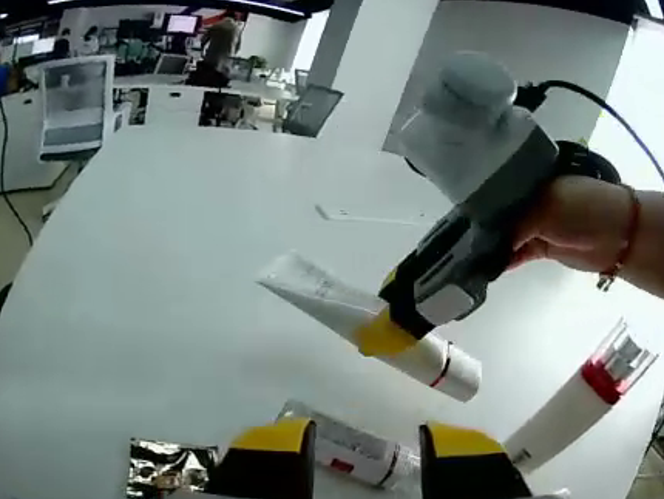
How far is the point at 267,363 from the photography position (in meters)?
0.26

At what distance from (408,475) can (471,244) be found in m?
0.15

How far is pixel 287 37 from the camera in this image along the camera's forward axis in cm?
490.1

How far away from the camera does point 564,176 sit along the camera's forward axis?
0.475 ft

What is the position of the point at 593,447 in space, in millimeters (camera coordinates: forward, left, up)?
(224, -289, -218)

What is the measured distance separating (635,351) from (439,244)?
15.8 centimetres

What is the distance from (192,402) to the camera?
0.21 metres

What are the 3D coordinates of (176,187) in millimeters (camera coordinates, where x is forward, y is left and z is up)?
(497, 261, 107)

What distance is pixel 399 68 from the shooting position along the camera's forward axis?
108.15 inches

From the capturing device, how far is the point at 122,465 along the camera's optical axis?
5.67 inches

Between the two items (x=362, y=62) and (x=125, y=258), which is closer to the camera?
(x=125, y=258)

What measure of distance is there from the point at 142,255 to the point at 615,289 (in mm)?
1189

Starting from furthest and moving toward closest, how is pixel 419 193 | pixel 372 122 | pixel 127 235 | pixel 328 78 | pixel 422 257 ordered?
pixel 372 122
pixel 328 78
pixel 419 193
pixel 127 235
pixel 422 257

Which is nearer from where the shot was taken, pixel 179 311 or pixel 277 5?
pixel 179 311

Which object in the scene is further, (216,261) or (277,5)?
(277,5)

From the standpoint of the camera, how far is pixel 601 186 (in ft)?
0.42

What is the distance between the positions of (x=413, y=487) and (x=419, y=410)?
0.08 metres

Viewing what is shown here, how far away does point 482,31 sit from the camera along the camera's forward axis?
9.039 feet

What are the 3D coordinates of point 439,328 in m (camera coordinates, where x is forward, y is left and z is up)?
(0.358, -0.125, -0.092)

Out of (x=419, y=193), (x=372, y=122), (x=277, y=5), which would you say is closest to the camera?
(x=419, y=193)

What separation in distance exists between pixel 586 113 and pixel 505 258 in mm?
2801

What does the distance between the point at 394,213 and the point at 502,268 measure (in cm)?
48.3

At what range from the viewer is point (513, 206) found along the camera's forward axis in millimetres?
146
